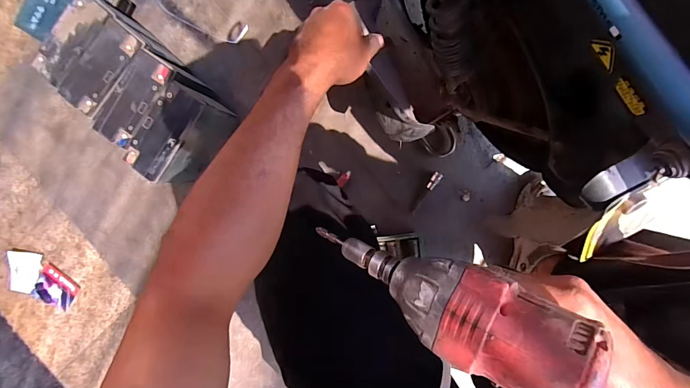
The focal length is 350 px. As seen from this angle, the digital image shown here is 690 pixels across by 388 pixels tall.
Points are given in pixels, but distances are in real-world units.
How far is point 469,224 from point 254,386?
1.981ft

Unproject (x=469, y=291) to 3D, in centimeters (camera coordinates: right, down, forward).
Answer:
(7.3, 5.7, 20.6)

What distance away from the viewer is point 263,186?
328mm

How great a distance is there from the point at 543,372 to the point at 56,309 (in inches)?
41.64

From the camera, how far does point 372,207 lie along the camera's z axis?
75.4cm

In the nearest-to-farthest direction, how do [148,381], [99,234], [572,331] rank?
[572,331] < [148,381] < [99,234]

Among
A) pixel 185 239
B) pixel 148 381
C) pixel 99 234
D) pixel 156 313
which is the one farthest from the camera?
pixel 99 234

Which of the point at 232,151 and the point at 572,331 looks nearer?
the point at 572,331

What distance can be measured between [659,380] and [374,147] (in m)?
0.595

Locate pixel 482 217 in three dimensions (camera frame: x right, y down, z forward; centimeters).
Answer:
(29.0, 4.9, 74.3)

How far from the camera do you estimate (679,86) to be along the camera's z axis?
0.545ft

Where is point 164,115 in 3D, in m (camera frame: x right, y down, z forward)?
(-0.323, -0.140, 0.630)

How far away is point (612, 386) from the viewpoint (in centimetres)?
21.1

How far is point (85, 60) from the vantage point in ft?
2.096

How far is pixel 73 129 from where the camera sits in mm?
838

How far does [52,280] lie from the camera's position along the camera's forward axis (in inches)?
33.09

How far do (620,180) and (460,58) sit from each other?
0.691 ft

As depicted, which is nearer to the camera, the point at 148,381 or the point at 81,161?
the point at 148,381

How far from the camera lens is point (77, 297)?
0.836 meters

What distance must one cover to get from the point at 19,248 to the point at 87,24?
58.9 centimetres

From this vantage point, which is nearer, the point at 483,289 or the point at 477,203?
the point at 483,289

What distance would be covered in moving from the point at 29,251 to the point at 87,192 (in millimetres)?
232

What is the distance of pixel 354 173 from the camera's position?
2.543ft
